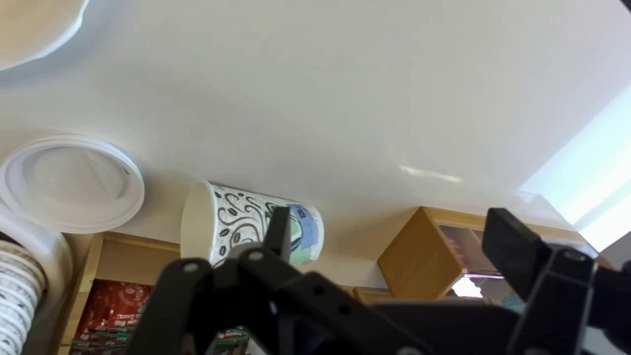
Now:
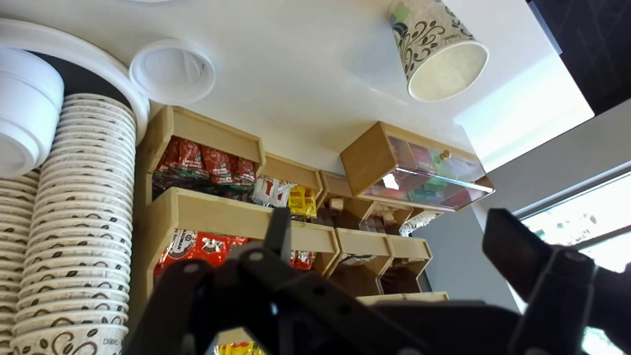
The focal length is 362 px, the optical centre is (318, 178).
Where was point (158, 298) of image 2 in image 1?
on the gripper
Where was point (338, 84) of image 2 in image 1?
[345, 161]
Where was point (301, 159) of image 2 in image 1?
hidden
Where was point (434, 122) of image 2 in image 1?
[503, 194]
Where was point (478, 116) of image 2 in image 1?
[568, 176]
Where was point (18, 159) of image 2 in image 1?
out of view
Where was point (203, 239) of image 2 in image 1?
out of view
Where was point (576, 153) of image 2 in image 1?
out of view
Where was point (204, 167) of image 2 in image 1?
hidden
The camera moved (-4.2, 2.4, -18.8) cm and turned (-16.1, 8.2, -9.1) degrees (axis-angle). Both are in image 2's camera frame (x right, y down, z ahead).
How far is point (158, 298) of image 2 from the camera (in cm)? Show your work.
Match in image 1: it moves with the camera, so can't triangulate
Depth by eye ≈ 9.5 cm
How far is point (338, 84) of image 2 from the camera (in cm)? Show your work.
Match in image 1: (345, 161)
Lens distortion: small
Corrected for the turn = (345, 161) rotated by (16.1, -8.2, 9.1) degrees = (304, 56)
Disparity in x = 304 - 338 = -34 px
Pixels from centre = 304 - 318 = -14 px
Depth = (focal length * move right - pixels from centre * move ahead) / disparity = (362 * (-4.2) - (-14) * (-18.8)) / (-34) = (-1520.4 - 263.2) / (-34) = -1783.6 / (-34) = 52.5 cm
